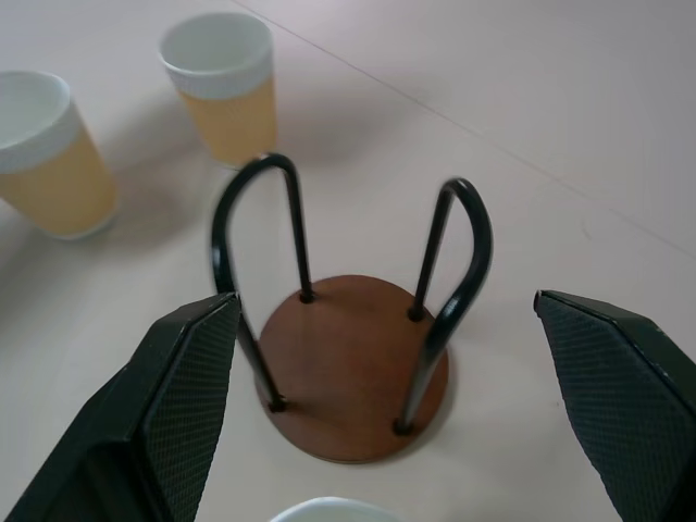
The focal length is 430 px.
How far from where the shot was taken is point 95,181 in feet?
0.863

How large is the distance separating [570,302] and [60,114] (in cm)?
25.8

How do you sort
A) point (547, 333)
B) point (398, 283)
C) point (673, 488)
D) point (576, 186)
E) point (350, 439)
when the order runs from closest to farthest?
1. point (673, 488)
2. point (547, 333)
3. point (350, 439)
4. point (398, 283)
5. point (576, 186)

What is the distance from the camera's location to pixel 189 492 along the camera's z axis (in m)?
0.071

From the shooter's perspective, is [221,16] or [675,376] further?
[221,16]

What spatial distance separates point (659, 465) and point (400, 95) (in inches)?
13.37

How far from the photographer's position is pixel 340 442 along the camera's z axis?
204 millimetres

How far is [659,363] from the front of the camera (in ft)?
0.216

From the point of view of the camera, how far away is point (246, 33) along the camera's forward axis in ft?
0.963

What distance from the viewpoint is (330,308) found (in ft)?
0.799

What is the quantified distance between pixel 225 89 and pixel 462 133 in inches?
7.18

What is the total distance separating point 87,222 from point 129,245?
30mm

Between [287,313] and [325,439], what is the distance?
71 millimetres

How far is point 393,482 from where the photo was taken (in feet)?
0.658

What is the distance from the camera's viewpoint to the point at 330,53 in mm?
388

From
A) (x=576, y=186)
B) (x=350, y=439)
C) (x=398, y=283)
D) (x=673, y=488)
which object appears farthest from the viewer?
(x=576, y=186)

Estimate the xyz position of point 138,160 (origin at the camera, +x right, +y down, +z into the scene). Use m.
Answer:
(-0.151, -0.074, 0.315)

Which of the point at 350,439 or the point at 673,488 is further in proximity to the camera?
the point at 350,439

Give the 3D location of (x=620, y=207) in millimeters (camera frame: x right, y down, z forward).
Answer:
(198, -38, 301)

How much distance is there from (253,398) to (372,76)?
286 millimetres

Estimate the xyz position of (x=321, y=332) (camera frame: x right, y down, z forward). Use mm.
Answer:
(-12, 39, 235)

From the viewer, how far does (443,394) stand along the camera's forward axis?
0.708 feet
